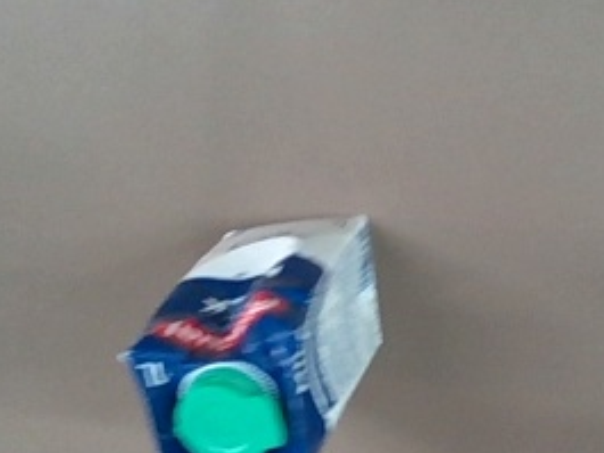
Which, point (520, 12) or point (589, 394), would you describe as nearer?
point (520, 12)

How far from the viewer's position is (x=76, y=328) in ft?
1.61

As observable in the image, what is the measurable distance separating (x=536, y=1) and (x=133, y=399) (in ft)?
0.97

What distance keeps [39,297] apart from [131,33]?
0.15 meters

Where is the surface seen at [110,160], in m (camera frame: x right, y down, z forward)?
(-0.098, -0.032, 0.469)

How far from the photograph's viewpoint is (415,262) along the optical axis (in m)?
0.45

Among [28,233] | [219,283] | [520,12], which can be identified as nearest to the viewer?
[219,283]

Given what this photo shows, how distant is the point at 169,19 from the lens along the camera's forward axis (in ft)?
1.47

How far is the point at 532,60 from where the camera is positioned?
16.65 inches

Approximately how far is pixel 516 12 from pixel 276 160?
13.4cm

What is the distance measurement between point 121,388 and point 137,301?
0.05 meters

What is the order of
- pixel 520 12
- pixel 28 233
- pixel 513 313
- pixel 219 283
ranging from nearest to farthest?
pixel 219 283 → pixel 520 12 → pixel 513 313 → pixel 28 233

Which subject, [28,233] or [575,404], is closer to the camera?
[575,404]

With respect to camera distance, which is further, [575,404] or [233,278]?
[575,404]

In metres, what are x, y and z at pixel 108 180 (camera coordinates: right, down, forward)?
(-0.100, -0.022, 0.471)

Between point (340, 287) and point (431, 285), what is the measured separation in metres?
0.08

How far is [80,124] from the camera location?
46.8 centimetres

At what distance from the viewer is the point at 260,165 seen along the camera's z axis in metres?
0.46

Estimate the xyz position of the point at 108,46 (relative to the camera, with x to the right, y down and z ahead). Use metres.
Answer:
(-0.095, -0.087, 0.457)

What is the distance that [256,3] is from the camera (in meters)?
0.44

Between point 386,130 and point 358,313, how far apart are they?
0.298 ft

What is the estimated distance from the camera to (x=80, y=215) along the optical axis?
0.48 m

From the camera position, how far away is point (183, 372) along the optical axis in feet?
0.93
